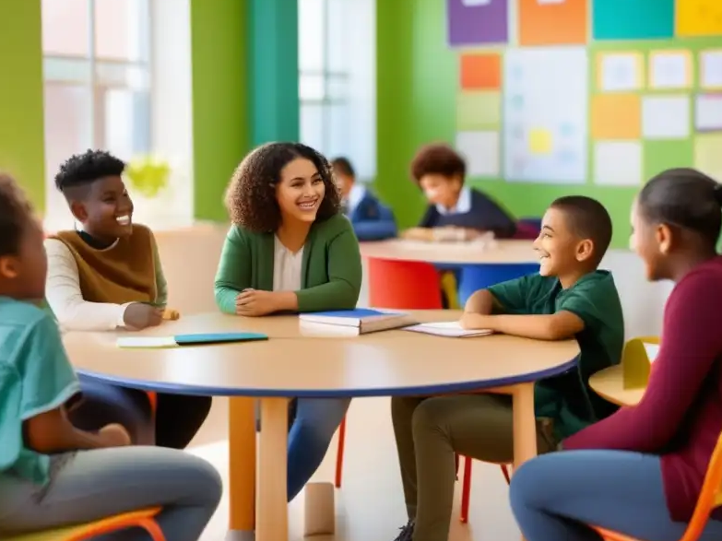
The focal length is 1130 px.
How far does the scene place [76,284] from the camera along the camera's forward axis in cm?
300

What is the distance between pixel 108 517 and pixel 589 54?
567 centimetres

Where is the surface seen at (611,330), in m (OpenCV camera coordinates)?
(0.60, 0.14, 2.70)

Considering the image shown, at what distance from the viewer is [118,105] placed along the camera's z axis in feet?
19.2

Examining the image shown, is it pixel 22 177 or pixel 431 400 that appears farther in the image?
pixel 22 177

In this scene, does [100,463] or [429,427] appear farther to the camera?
[429,427]

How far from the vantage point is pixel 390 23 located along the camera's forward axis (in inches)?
302

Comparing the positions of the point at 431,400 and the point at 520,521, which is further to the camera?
the point at 431,400

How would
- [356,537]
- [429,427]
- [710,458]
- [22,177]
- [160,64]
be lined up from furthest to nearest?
[160,64] → [22,177] → [356,537] → [429,427] → [710,458]

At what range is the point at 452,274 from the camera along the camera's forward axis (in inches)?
199

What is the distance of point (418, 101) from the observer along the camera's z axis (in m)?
7.72

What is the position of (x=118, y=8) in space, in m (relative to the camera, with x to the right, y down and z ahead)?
(-1.25, -1.35, 5.81)

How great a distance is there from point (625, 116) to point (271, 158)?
14.0ft

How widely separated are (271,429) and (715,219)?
3.23 feet

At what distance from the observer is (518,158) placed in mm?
7393

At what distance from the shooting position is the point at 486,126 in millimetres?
7479

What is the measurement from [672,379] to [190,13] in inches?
177

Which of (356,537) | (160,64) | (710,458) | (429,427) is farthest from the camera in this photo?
(160,64)

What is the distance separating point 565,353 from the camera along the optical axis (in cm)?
253

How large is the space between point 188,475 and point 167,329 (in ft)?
2.90

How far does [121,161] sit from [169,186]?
2711 millimetres

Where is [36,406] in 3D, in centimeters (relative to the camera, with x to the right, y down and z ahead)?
(-54, 23, 189)

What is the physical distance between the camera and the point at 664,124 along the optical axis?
22.5 feet
